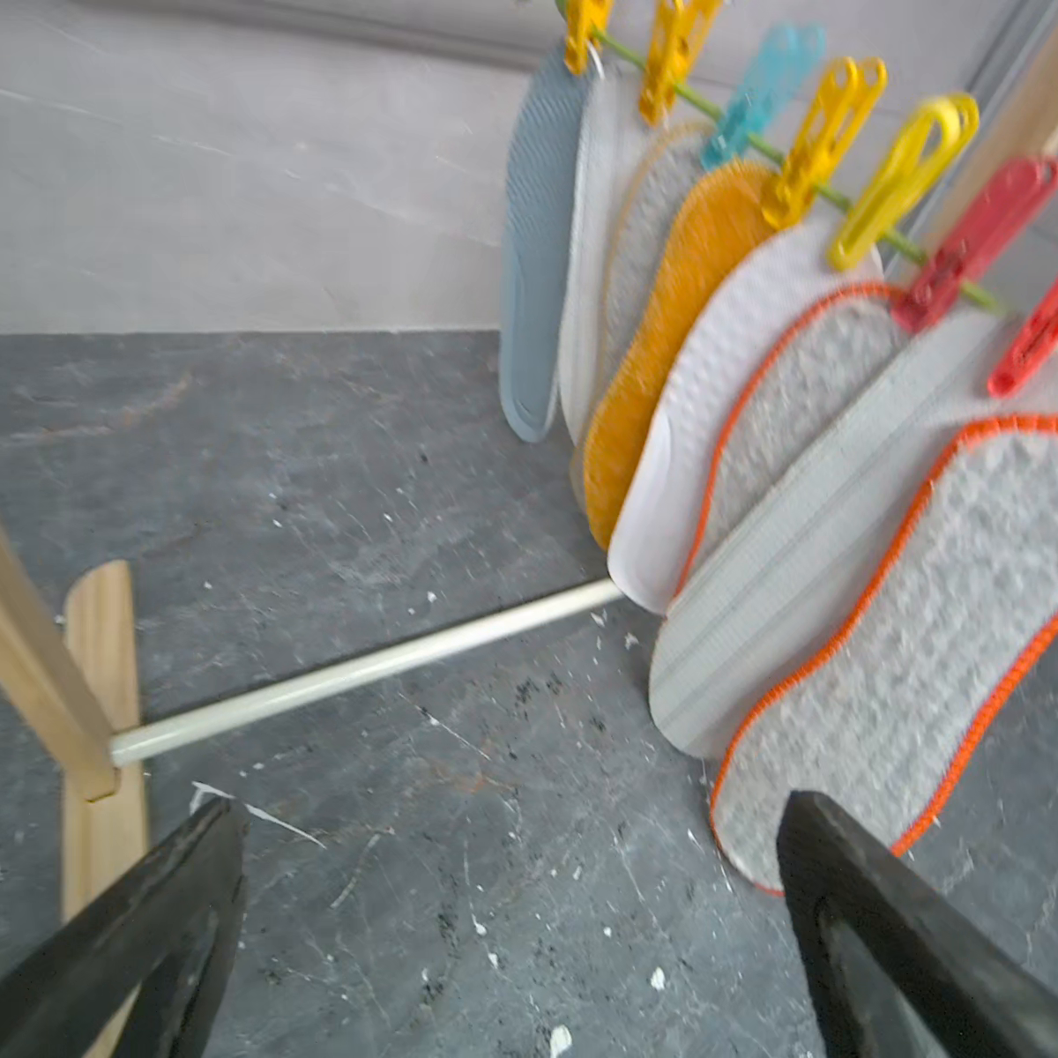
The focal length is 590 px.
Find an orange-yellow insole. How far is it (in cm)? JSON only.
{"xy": [721, 226], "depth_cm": 26.5}
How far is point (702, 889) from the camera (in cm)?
29.7
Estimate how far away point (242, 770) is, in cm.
29.2
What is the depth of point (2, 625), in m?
0.183
